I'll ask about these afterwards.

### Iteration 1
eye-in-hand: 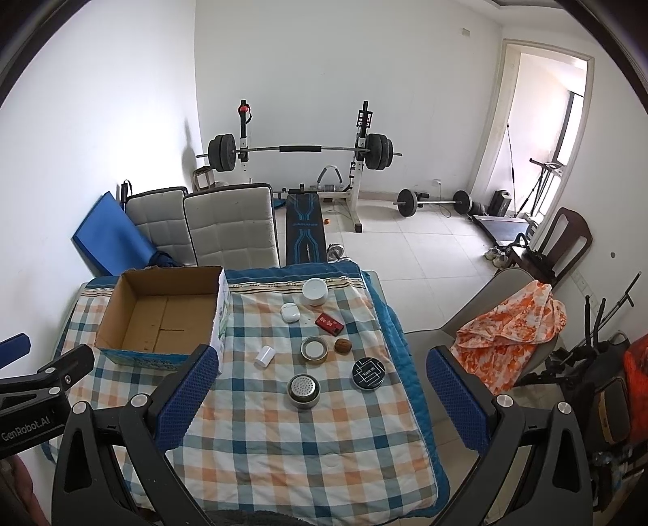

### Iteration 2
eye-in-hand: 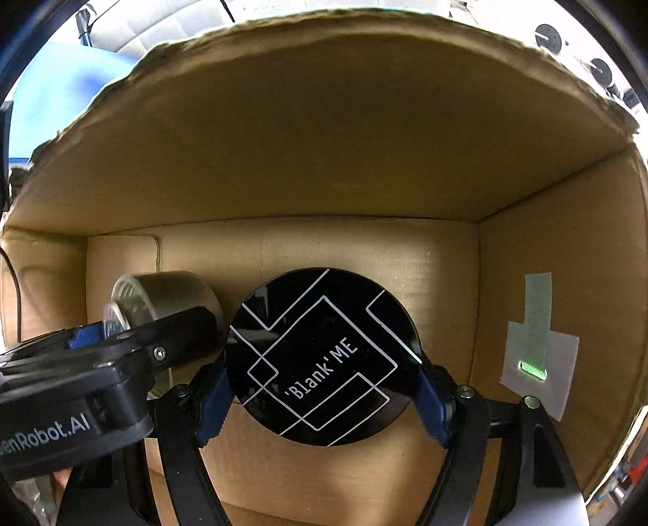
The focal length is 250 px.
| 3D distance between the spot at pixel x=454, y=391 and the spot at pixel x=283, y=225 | 111 mm |
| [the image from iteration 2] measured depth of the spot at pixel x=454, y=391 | 73 mm |
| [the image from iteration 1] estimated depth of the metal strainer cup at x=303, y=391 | 463 mm |
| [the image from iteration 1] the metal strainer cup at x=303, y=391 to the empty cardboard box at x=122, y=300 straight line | 565 mm |
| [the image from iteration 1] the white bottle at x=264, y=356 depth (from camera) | 542 mm |
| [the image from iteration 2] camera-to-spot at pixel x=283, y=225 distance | 129 mm |
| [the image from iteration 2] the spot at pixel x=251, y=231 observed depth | 131 mm |
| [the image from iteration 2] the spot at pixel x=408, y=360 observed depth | 85 mm |
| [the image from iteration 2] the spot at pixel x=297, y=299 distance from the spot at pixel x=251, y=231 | 61 mm |
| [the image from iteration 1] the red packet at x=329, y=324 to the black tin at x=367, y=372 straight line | 165 mm |
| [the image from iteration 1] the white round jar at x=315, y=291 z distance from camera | 658 mm |
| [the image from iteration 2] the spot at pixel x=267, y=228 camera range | 130 mm |
